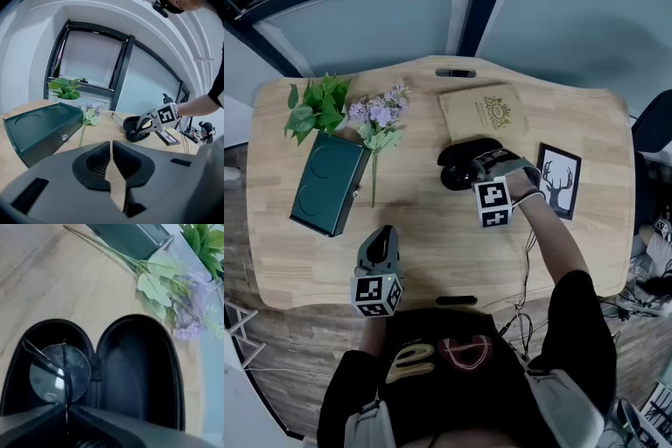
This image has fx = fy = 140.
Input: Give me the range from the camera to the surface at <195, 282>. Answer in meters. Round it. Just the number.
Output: 0.21
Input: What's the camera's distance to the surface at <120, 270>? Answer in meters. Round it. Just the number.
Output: 0.25
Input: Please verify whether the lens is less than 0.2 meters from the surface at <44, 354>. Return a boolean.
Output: true
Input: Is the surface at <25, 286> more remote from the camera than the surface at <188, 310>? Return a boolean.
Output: false
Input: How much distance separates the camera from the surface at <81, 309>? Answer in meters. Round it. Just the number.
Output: 0.17
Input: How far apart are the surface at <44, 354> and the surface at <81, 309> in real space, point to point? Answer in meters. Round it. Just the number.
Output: 0.08
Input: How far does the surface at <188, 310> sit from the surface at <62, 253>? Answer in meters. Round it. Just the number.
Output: 0.22
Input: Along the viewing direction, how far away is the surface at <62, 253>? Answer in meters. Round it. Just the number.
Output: 0.18
